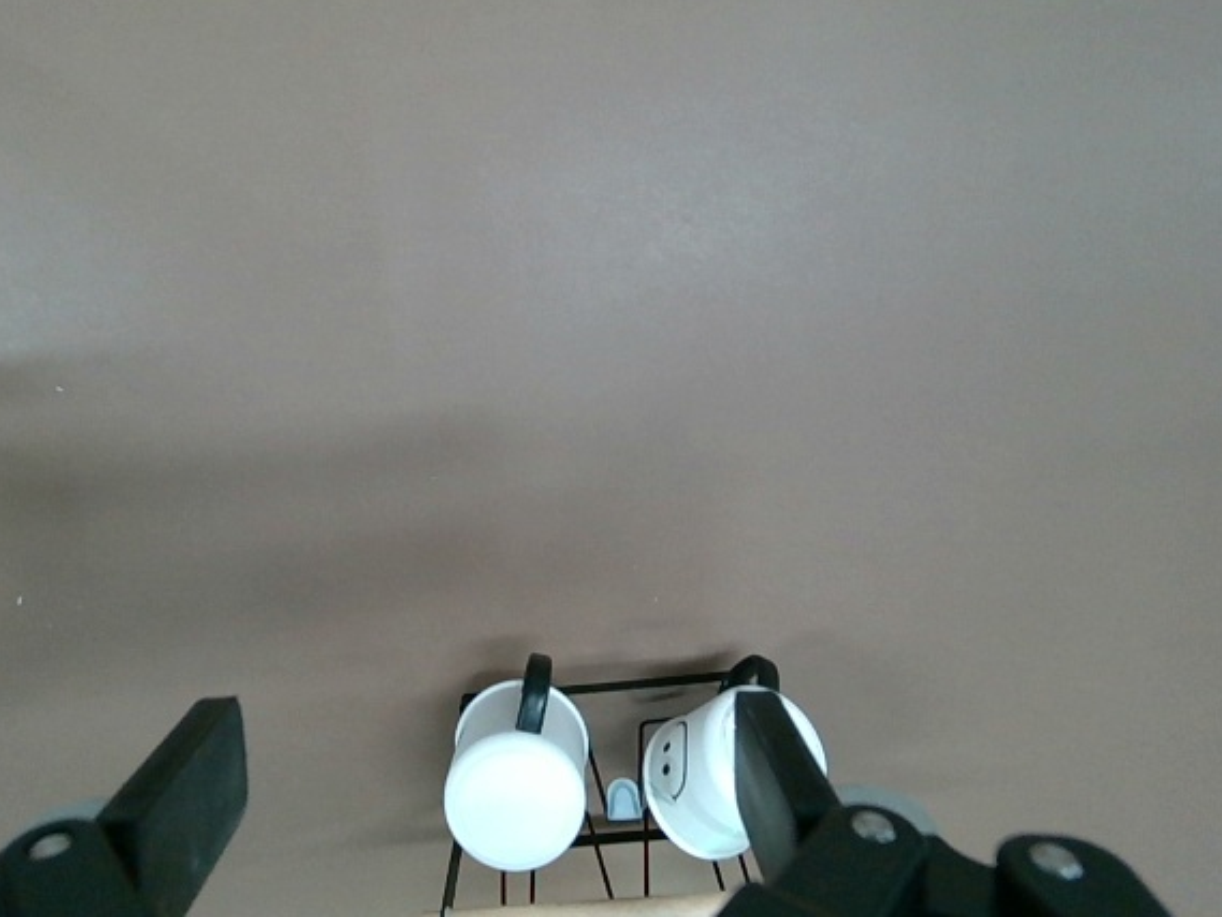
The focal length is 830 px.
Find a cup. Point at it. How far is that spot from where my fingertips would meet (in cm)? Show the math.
Where the fingertips would meet: at (491, 707), depth ≈ 16.4 cm
Cup: at (514, 782), depth ≈ 50.1 cm
Forward = object depth - fingertip depth = 50.1 - 16.4 = 33.7 cm
Right of the fingertips ≈ -0.9 cm
Down from the fingertips ≈ 16.9 cm
Distance = sqrt(forward^2 + right^2 + down^2) = sqrt(33.7^2 + (-0.9)^2 + 16.9^2) = 37.7 cm
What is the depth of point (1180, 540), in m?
0.63
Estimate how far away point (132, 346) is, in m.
0.62
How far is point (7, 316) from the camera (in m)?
0.62
